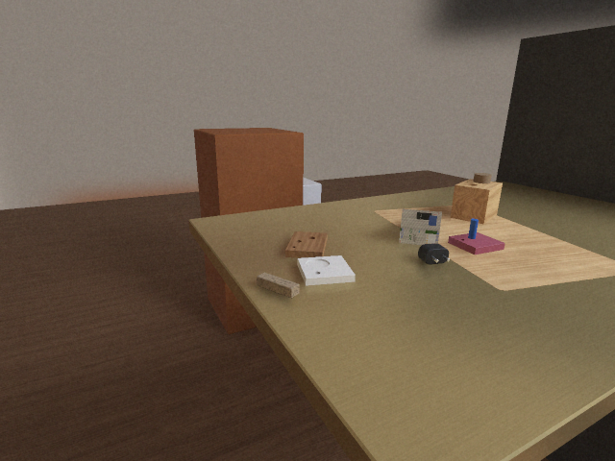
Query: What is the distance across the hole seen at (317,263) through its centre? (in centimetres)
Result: 3.5 cm
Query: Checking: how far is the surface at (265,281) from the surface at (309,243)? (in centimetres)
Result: 15.2 cm
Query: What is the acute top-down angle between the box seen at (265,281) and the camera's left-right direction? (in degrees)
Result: 35°
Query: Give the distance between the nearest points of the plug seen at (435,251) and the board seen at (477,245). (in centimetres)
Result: 6.2 cm
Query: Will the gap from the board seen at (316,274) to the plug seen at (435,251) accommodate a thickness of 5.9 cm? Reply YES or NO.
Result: YES
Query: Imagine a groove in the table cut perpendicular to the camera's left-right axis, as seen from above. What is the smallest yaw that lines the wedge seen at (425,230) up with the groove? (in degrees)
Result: 15°
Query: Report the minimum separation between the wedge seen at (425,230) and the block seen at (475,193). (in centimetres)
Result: 6.7 cm
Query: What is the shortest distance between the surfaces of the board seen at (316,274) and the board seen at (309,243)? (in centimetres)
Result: 1.4 cm
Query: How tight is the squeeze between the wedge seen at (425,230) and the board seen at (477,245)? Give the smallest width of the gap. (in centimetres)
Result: 1.9 cm
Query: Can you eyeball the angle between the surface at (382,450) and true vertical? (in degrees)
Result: 90°
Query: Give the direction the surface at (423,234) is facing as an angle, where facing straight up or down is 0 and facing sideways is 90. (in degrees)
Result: 90°
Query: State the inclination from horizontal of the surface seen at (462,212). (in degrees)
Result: 90°
